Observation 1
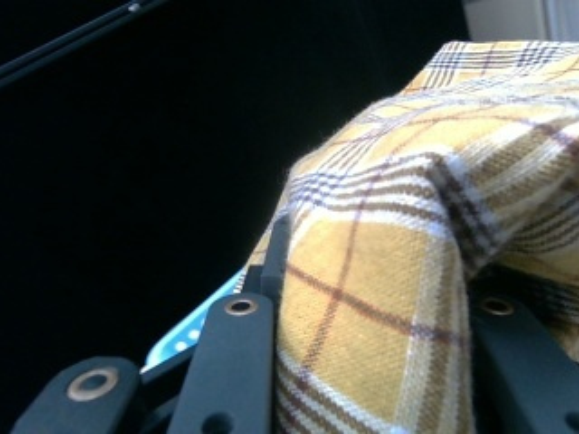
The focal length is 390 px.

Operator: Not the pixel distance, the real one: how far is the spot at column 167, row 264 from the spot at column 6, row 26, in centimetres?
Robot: In the real scene, the spot at column 167, row 264 and the spot at column 6, row 26 are separated by 68.4 centimetres, point to point.
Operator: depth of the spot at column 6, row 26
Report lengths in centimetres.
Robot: The distance from the camera to the spot at column 6, row 26 is 88.7 centimetres.
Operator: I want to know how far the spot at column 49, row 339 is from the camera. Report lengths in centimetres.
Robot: The camera sees the spot at column 49, row 339 at a depth of 106.8 centimetres.
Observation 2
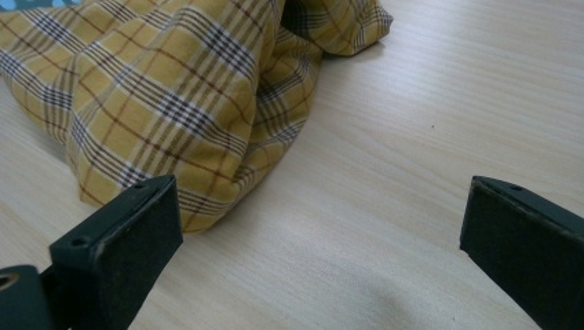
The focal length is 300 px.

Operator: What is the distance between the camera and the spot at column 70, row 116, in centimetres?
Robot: Looking through the camera, the spot at column 70, row 116 is about 13.4 centimetres away.
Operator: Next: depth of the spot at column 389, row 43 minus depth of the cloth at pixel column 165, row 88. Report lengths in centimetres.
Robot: Seen from the camera, the spot at column 389, row 43 lies further off than the cloth at pixel column 165, row 88 by about 12.4 centimetres.
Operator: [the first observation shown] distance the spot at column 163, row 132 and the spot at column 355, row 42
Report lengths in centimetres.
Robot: In the real scene, the spot at column 163, row 132 and the spot at column 355, row 42 are separated by 70.4 centimetres, point to point.
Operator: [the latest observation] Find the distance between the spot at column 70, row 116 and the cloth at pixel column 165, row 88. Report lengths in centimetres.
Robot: distance from the spot at column 70, row 116 to the cloth at pixel column 165, row 88 is roughly 5.8 centimetres
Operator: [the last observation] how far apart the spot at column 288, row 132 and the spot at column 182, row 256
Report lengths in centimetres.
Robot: The distance from the spot at column 288, row 132 to the spot at column 182, row 256 is 8.9 centimetres.
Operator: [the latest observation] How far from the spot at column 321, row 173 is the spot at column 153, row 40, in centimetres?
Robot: Straight-line distance, the spot at column 153, row 40 to the spot at column 321, row 173: 10.5 centimetres.
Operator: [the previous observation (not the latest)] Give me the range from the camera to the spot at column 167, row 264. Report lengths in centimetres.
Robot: The depth at the spot at column 167, row 264 is 118.4 centimetres.
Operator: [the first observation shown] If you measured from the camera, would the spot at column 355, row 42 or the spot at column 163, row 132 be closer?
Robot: The spot at column 355, row 42 and the spot at column 163, row 132 differ in depth, and the closer of them is the spot at column 163, row 132.
